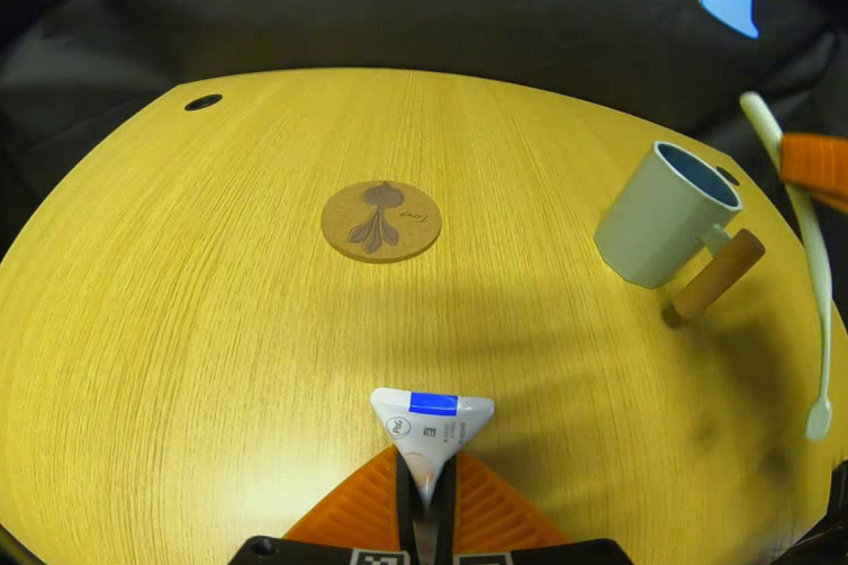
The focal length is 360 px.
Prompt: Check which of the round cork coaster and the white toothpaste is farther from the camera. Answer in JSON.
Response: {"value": "round cork coaster"}

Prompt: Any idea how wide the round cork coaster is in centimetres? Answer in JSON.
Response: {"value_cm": 7.8}

